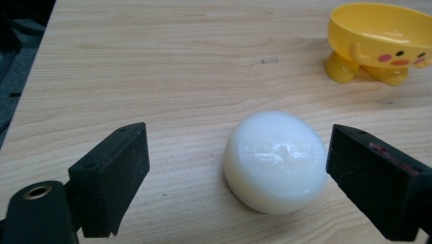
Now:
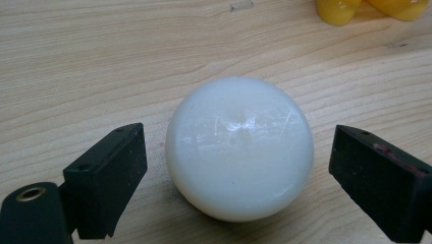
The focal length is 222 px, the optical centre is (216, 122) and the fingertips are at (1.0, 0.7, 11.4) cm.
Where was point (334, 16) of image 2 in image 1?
[339, 76]
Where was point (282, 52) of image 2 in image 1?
[300, 98]
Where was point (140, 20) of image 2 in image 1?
[193, 62]
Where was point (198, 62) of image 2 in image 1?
[238, 98]
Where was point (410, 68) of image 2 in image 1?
[395, 120]
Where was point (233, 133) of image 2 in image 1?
[276, 148]
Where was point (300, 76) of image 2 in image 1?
[313, 117]
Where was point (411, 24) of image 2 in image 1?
[395, 88]
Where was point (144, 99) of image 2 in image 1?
[197, 120]
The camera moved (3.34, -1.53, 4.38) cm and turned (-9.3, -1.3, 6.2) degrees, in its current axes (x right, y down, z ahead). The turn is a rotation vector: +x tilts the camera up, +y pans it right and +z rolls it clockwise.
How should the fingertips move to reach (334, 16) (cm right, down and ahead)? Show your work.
Same point in image 1: (339, 76)
Lens distortion: small
Without the rotation = (339, 76) rotated by (9.3, 1.3, -6.2) degrees = (344, 21)
Disparity in x = 344 − 334 = 10 px
Pixels from centre = 344 − 216 = 128 px
Depth = (focal length × move right − pixels from centre × move ahead) / disparity = (222 × 3.34 − 128 × 4.38) / 10 = (741.48 − 560.64) / 10 = 180.84 / 10 = 18.1 cm
Right of the camera ≈ 9.8 cm
Down from the camera ≈ -8.7 cm
Offset = (right, down, depth) − fingertips = (9.8, -8.7, 18.1) − (1.0, 0.7, 11.4) = (8.8, -9.4, 6.7) cm
Would the fingertips close on that exact spot? no
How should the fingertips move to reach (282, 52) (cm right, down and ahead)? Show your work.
Same point in image 1: (300, 98)
Lens distortion: small
Without the rotation = (300, 98) rotated by (9.3, 1.3, -6.2) degrees = (304, 50)
Disparity in x = 304 − 282 = 22 px
Pixels from centre = 304 − 216 = 88 px
Depth = (focal length × move right − pixels from centre × move ahead) / disparity = (222 × 3.34 − 88 × 4.38) / 22 = (741.48 − 385.44) / 22 = 356.04 / 22 = 16.2 cm
Right of the camera = (x − centre x) × depth / focal length = (282 − 216) × 16.2 / 222 = 4.8 cm
Down from the camera = (y − centre y) × depth / focal length = (52 − 122) × 16.2 / 222 = -5.1 cm
Offset = (right, down, depth) − fingertips = (4.8, -5.1, 16.2) − (1.0, 0.7, 11.4) = (3.8, -5.8, 4.8) cm
Would the fingertips close on that exact spot? no
